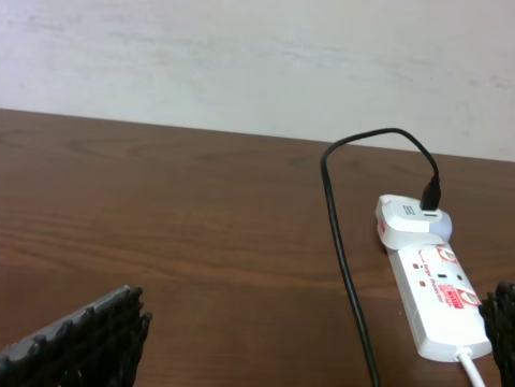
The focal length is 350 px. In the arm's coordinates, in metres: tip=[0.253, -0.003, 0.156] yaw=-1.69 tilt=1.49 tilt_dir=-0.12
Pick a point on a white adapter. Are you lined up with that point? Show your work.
White adapter: pixel (440, 297)
Where the gripper would land if lowered straight down: below the picture
Offset right in the picture ≈ 0.127 m
Offset up in the picture ≈ 0.155 m
Picture right, in the arm's axes = (cos(yaw), sin(yaw)) = (cos(-1.69), sin(-1.69)) = (-0.119, -0.993)
Picture up, in the arm's axes = (-sin(yaw), cos(yaw)) = (0.993, -0.119)
Move = offset right * picture right + offset up * picture up = 0.127 * (-0.119, -0.993) + 0.155 * (0.993, -0.119) = (0.139, -0.145) m
Target = tip + move = (0.253, -0.003) + (0.139, -0.145) = (0.392, -0.148) m
Distance to move = sqrt(0.139^2 + (-0.145)^2) = 0.201 m
Lined up (within 0.02 m)? 0.201 >= 0.02, so no
